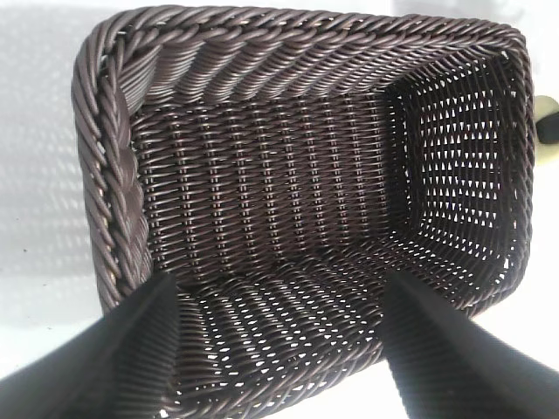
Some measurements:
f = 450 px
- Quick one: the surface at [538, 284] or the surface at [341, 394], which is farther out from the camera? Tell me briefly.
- That would be the surface at [538, 284].
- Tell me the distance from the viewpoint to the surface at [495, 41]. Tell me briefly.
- I'd estimate 258 millimetres.
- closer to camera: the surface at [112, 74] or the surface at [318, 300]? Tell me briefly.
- The surface at [112, 74] is the nearer one.
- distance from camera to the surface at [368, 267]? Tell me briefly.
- About 304 millimetres from the camera.
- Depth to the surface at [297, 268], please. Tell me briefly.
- The surface at [297, 268] sits about 301 millimetres away.
